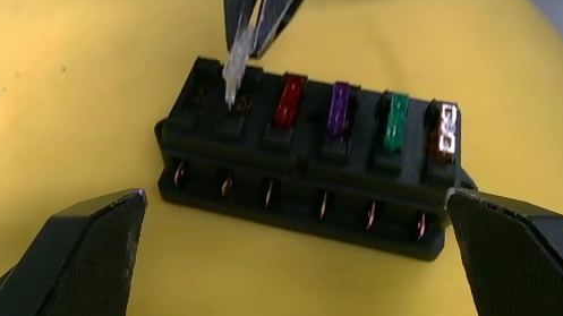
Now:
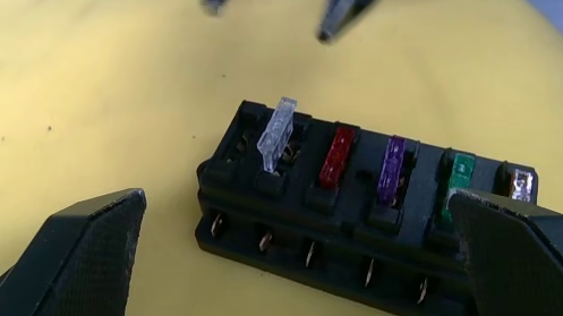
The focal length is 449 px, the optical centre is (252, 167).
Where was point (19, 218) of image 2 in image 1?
[31, 145]
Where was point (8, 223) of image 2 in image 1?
[20, 149]
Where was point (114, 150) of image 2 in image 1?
[123, 94]
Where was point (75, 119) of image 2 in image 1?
[87, 63]
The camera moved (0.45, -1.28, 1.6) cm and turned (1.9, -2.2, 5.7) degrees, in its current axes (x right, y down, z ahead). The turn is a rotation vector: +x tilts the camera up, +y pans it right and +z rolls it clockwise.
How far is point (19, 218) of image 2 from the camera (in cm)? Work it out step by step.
Same point in image 1: (31, 145)
Lens distortion: small
With the camera's turn undone = (31, 145) rotated by (-1.9, 2.2, -5.7) degrees = (52, 181)
Shift in y = 181 - 218 = -37 px
Pixels from centre = 181 - 167 = 14 px
Depth = (focal length * move down - pixels from centre * move ahead) / shift = (449 * (-1.28) - 14 * 1.6) / (-37) = (-574.72 - 22.4) / (-37) = -597.12 / (-37) = 16.1 cm
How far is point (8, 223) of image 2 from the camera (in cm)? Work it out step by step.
Same point in image 1: (20, 149)
Lens distortion: small
With the camera's turn undone = (20, 149) rotated by (-1.9, 2.2, -5.7) degrees = (41, 186)
Shift in y = 186 - 223 = -37 px
Pixels from centre = 186 - 167 = 19 px
Depth = (focal length * move down - pixels from centre * move ahead) / shift = (449 * (-1.28) - 19 * 1.6) / (-37) = (-574.72 - 30.4) / (-37) = -605.12 / (-37) = 16.4 cm
